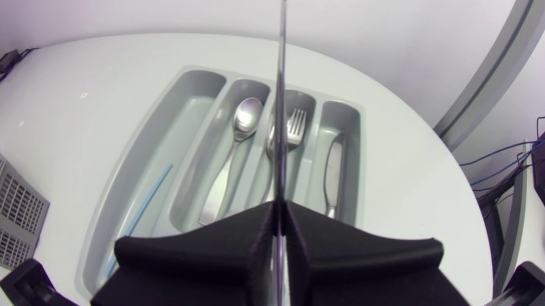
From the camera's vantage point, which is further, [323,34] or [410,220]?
[323,34]

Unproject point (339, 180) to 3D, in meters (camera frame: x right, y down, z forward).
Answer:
(0.088, 0.037, 0.291)

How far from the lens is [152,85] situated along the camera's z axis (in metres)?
0.377

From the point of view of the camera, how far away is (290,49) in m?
0.484

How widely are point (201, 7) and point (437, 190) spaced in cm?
63.9

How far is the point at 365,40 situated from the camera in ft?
1.580

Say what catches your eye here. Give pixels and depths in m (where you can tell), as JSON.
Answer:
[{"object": "knife", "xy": [283, 78]}, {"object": "spoon", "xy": [238, 123], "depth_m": 0.319}, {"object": "fork", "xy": [294, 128], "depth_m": 0.327}, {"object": "organizer", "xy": [176, 123], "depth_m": 0.326}]

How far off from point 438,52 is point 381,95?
262mm

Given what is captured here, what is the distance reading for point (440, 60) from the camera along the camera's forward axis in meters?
0.462

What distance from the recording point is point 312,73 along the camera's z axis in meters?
0.435

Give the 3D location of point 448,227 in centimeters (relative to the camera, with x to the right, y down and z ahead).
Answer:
(27.6, 12.2, 26.7)

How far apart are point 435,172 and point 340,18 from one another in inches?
15.53

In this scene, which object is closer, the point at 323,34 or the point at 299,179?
the point at 299,179

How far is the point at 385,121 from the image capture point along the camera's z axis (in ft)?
1.254

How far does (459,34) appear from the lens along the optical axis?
380 mm

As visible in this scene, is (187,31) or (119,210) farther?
(187,31)

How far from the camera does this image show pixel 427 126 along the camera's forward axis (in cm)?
39.2

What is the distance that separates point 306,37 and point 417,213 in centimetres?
45.9
